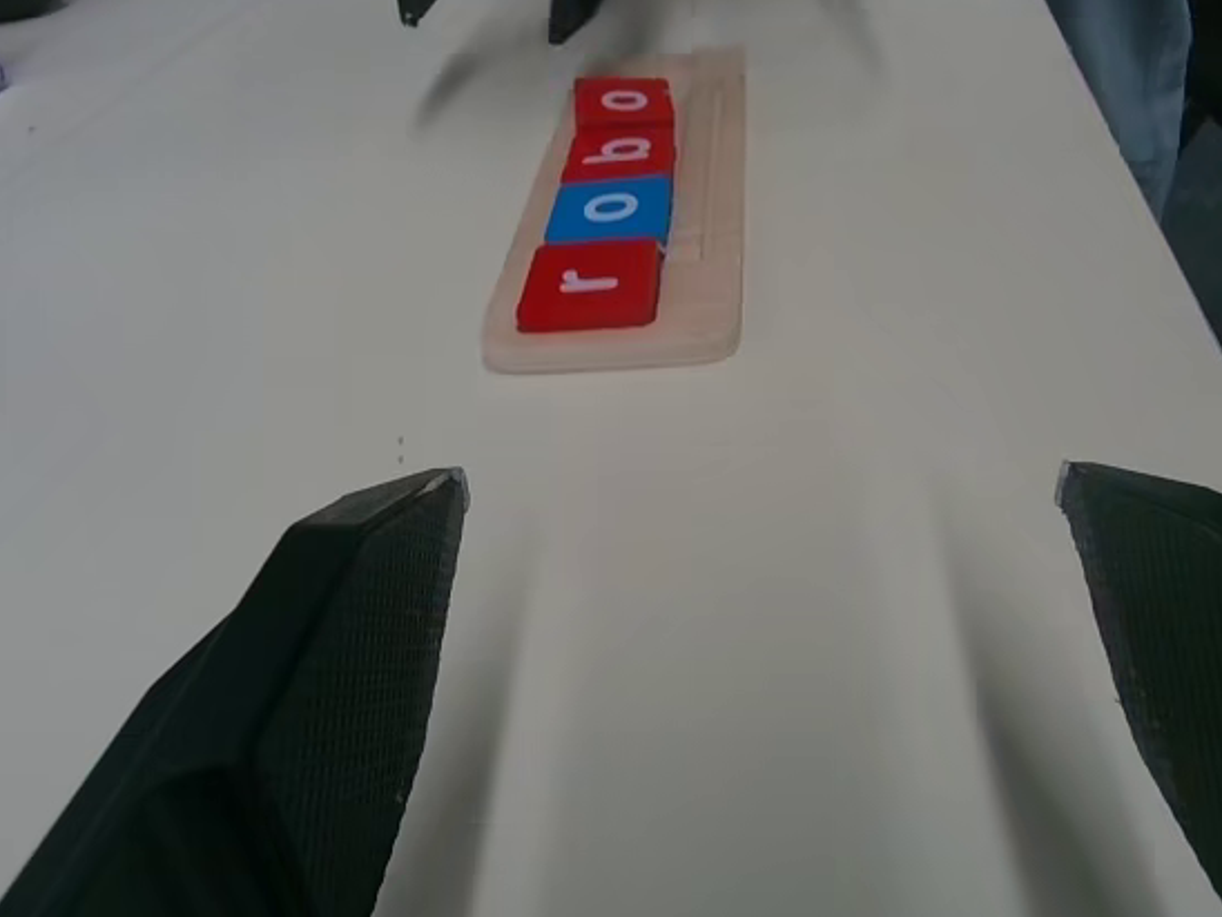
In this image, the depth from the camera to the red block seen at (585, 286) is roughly 19 cm.
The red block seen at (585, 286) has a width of 3 cm.
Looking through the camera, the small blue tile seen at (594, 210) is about 21 cm away.
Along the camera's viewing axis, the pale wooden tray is 18 cm out.
